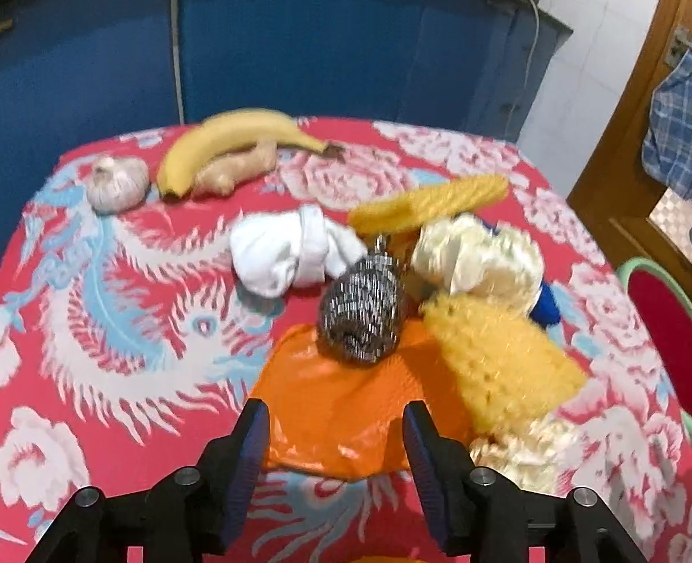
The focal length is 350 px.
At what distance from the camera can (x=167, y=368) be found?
0.162 meters

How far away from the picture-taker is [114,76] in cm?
32.8

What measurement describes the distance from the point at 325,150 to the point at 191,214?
132 millimetres

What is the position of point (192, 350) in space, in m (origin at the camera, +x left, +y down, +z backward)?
(0.081, 0.035, -0.171)

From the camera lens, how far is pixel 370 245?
20.1 cm

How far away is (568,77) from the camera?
93.9 centimetres

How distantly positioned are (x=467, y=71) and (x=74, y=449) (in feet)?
3.289

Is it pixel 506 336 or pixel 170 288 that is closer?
pixel 506 336

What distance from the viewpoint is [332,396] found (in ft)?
0.494

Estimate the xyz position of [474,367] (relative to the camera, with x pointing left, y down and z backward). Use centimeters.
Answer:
(-4.9, 3.1, -12.4)

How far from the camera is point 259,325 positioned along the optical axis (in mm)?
188

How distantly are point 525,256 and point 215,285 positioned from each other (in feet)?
0.568

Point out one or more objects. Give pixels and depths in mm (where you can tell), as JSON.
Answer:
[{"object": "steel wire scourer", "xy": [364, 309]}, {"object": "crumpled orange plastic bag", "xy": [330, 406], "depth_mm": 147}]

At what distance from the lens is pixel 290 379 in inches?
6.06

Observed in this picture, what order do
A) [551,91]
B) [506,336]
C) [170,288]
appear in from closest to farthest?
[506,336] → [170,288] → [551,91]

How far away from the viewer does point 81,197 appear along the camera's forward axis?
0.245 metres

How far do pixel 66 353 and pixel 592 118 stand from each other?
4.814ft

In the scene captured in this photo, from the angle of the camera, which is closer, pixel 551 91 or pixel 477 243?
pixel 477 243
